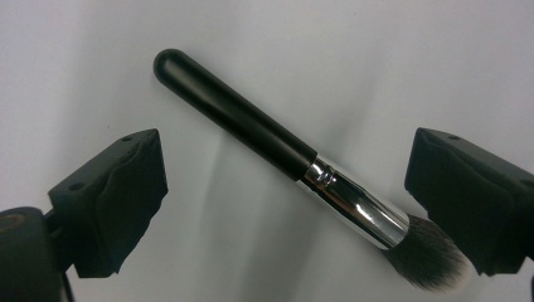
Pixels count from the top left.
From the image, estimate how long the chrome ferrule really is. 5.2 cm.
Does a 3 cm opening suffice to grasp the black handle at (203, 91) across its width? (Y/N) Y
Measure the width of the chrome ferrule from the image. Approximately 1.6 cm.
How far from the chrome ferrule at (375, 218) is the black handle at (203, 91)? Around 9.1 cm, point to point.
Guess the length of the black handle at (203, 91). My estimate is 7.8 cm.
